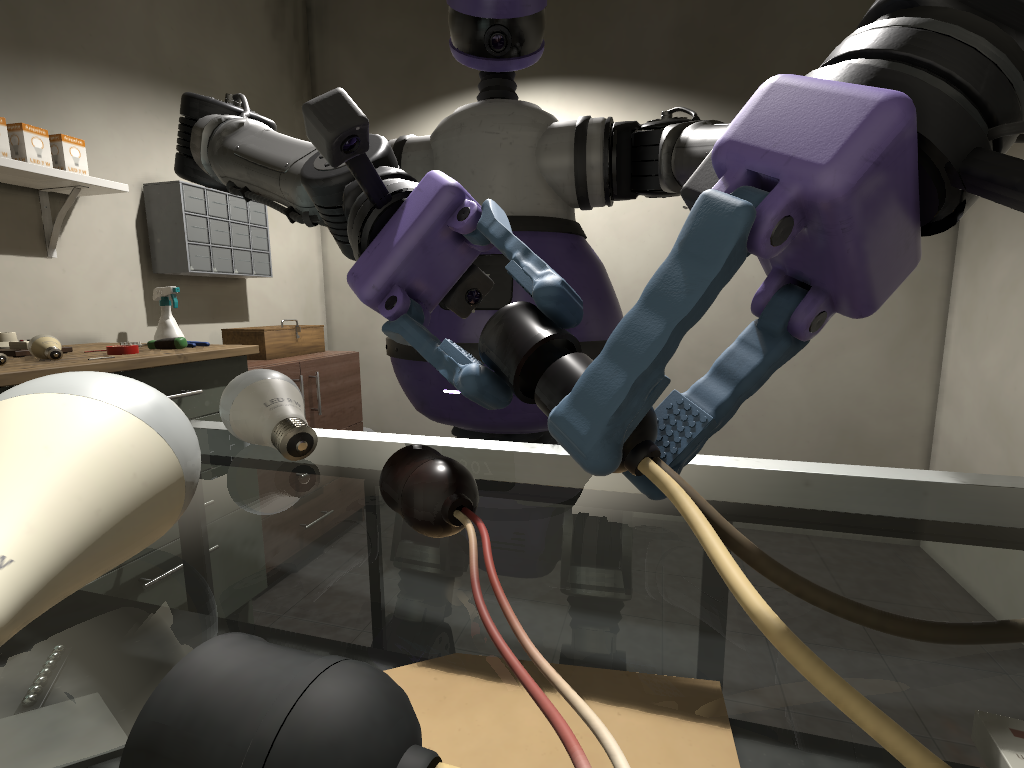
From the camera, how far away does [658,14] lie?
82.50 inches

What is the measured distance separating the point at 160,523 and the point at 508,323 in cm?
16.7

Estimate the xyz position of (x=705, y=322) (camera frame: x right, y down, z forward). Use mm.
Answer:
(834, -265, 2224)

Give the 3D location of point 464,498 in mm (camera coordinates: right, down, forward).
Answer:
(-21, 50, 225)

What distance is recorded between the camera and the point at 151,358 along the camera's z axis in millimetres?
1164

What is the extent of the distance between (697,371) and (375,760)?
7.650 ft

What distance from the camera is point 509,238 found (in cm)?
26.2

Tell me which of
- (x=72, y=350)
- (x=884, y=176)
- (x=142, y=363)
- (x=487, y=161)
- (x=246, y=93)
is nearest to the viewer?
(x=884, y=176)

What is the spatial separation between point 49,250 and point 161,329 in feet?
1.127

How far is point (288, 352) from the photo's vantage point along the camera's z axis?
2069mm

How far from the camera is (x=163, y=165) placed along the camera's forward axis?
1826 millimetres

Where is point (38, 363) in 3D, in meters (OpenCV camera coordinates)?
(-0.962, -0.042, 1.048)

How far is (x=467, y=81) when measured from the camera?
2348 millimetres

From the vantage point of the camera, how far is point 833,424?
2147 mm

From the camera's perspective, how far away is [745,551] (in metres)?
0.166

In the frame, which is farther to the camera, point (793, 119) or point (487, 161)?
point (487, 161)

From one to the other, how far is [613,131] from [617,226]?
1599 millimetres

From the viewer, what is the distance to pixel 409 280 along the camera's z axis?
300 mm

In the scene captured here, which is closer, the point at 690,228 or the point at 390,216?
the point at 690,228

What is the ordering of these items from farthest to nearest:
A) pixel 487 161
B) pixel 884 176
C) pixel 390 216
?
pixel 487 161, pixel 390 216, pixel 884 176

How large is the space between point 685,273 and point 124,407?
21.5 centimetres

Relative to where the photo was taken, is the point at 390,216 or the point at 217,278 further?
the point at 217,278

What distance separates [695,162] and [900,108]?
1.761 feet
